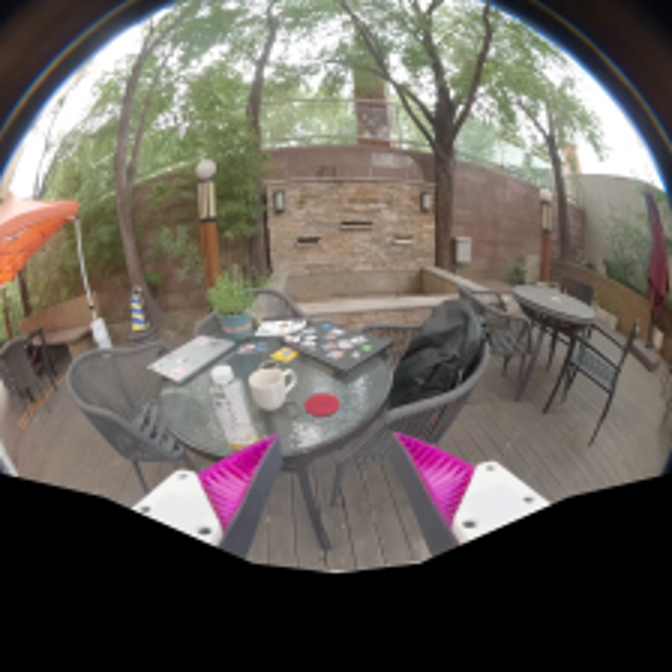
Question: What is the distance between the point at x=496, y=361 and the point at x=502, y=421, measured point to point (metres)?
Answer: 0.83 metres

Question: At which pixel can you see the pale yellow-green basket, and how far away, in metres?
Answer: There isn't a pale yellow-green basket in this view.

Question: Give the pixel coordinates of a potted green plant.
Answer: x=232, y=295

